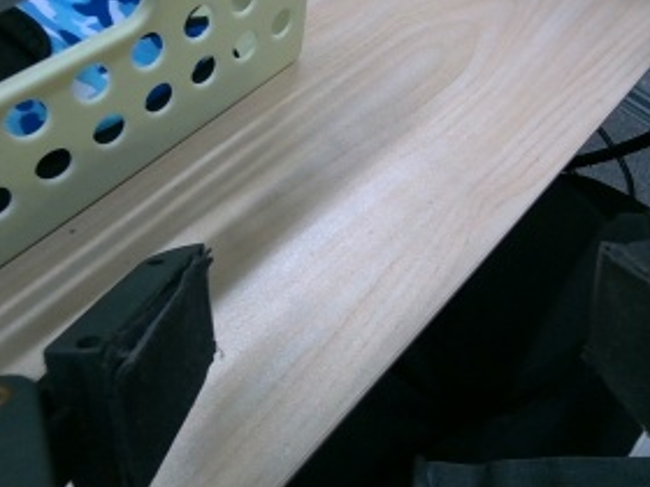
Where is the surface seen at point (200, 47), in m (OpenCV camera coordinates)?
(-0.032, -0.050, 0.130)

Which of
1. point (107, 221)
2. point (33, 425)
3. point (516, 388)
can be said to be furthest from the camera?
point (516, 388)

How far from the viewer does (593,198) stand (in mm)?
294

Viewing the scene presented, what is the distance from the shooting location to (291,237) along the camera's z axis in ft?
0.463

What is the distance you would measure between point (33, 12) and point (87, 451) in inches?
5.02

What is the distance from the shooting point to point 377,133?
0.534ft

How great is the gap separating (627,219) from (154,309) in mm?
287

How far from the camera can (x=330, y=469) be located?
0.212 m

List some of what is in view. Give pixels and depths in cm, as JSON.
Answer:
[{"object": "basket wall", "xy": [103, 105], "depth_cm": 11.8}]

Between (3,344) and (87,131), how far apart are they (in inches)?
2.06

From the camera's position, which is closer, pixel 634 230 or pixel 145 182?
pixel 145 182

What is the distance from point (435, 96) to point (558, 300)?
14.7 centimetres

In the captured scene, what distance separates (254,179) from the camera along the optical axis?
0.149 m

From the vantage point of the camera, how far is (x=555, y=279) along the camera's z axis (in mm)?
266

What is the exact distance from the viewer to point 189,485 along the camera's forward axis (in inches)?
4.30

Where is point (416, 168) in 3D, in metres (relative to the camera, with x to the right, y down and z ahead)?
(0.029, -0.024, 0.157)

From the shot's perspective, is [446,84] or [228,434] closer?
[228,434]

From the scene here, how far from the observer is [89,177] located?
0.131 meters
